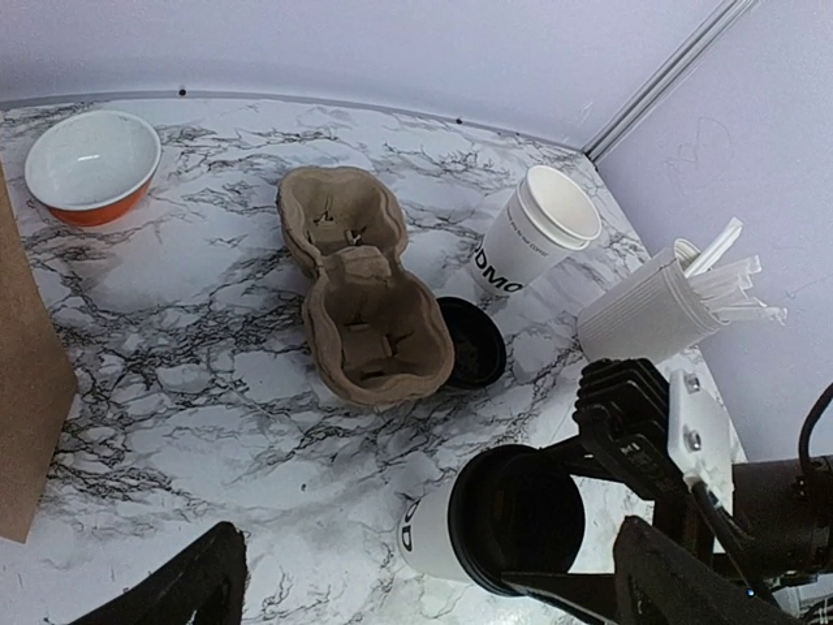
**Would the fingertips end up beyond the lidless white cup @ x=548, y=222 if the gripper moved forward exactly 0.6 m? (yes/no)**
yes

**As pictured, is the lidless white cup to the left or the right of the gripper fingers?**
right

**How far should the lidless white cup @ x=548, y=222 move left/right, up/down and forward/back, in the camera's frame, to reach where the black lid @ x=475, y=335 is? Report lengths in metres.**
left: 0.057; down: 0.097; forward: 0.057

